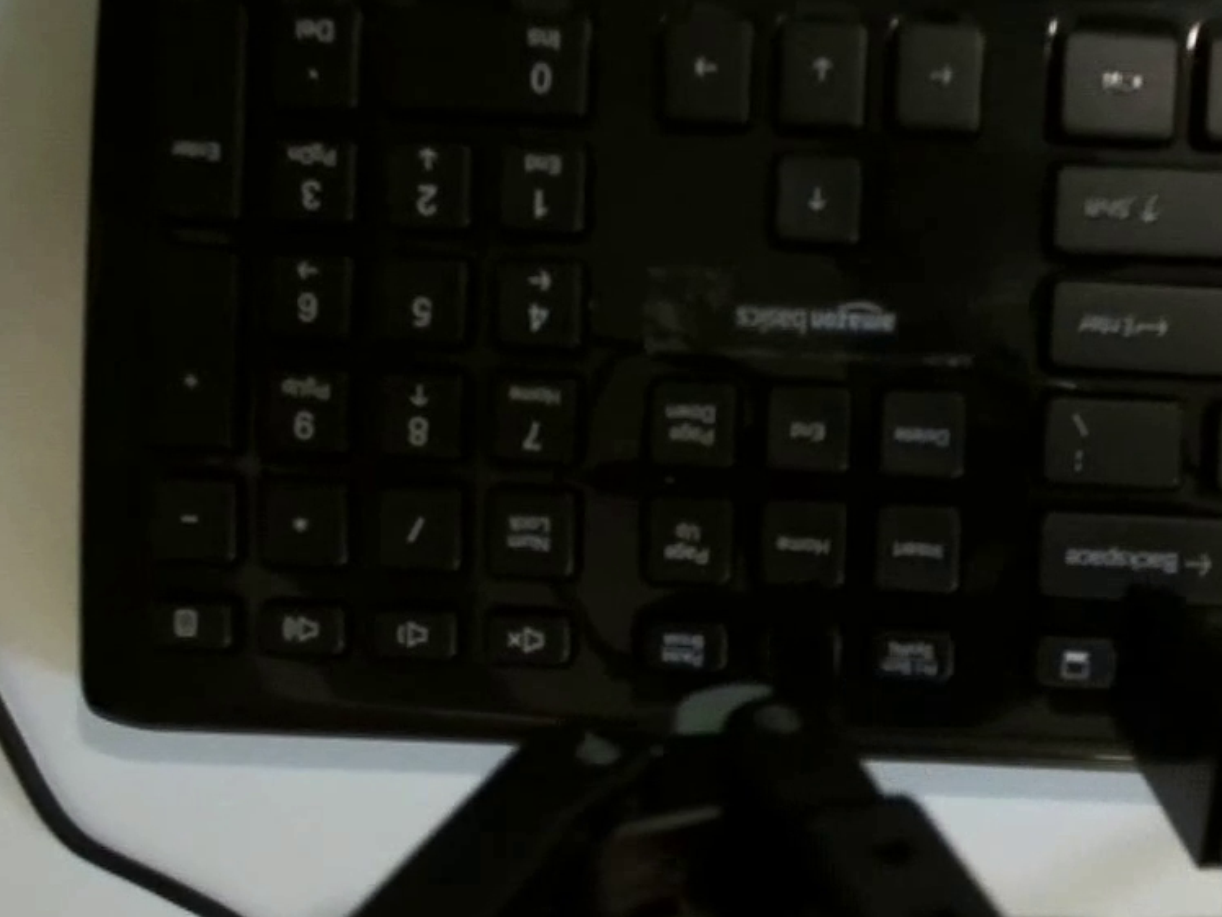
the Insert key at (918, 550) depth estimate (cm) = 20.0
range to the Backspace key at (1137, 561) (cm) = 19.9
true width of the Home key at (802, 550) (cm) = 1.4
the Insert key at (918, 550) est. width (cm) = 1.4
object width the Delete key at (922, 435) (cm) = 1.3
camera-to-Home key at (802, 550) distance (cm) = 20.0
